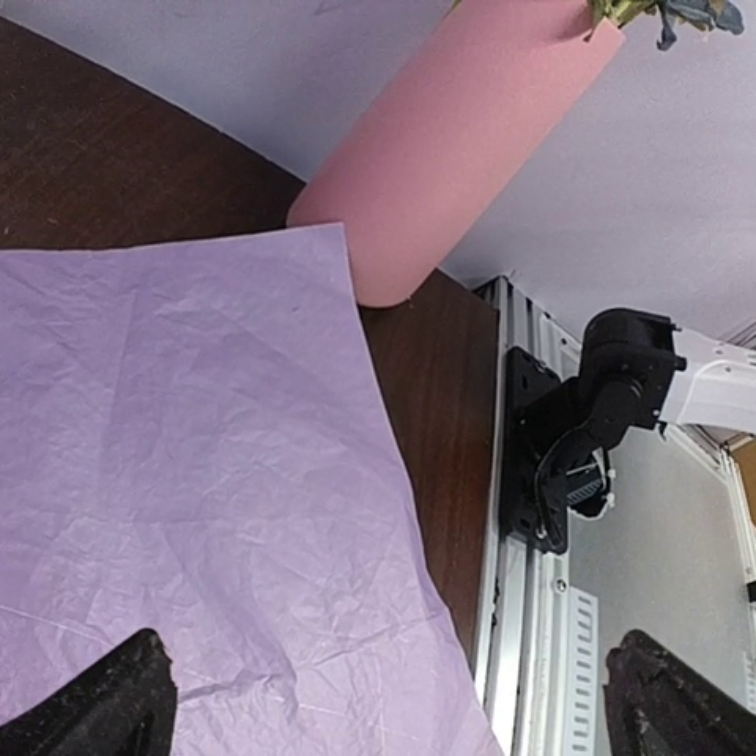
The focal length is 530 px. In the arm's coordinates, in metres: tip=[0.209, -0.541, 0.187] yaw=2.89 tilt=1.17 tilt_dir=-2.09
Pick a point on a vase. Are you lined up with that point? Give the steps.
Vase: at (463, 114)
Where the gripper would land if lowered straight down: (195, 701)
Offset right in the picture: about 0.040 m
Offset up in the picture: about 0.286 m
Picture right, in the arm's axes = (cos(yaw), sin(yaw)) = (cos(2.89), sin(2.89)) = (-0.969, 0.249)
Picture up, in the arm's axes = (-sin(yaw), cos(yaw)) = (-0.249, -0.969)
Move = offset right * picture right + offset up * picture up = 0.040 * (-0.969, 0.249) + 0.286 * (-0.249, -0.969) = (-0.110, -0.267) m
New position = tip + move = (0.209, -0.541) + (-0.110, -0.267) = (0.099, -0.808) m
Distance to move = sqrt((-0.110)^2 + (-0.267)^2) = 0.289 m
Lined up (within 0.02 m)? 0.289 >= 0.02, so no
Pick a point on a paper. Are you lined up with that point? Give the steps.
Paper: at (128, 440)
Where the gripper would land if lowered straight down: (195, 701)
Offset right in the picture: about -0.059 m
Offset up in the picture: about 0.120 m
Picture right, in the arm's axes = (cos(yaw), sin(yaw)) = (cos(2.89), sin(2.89)) = (-0.969, 0.249)
Picture up, in the arm's axes = (-sin(yaw), cos(yaw)) = (-0.249, -0.969)
Move = offset right * picture right + offset up * picture up = -0.059 * (-0.969, 0.249) + 0.120 * (-0.249, -0.969) = (0.027, -0.131) m
New position = tip + move = (0.209, -0.541) + (0.027, -0.131) = (0.236, -0.672) m
Distance to move = sqrt(0.027^2 + (-0.131)^2) = 0.134 m
Lined up (within 0.02 m)? 0.134 >= 0.02, so no
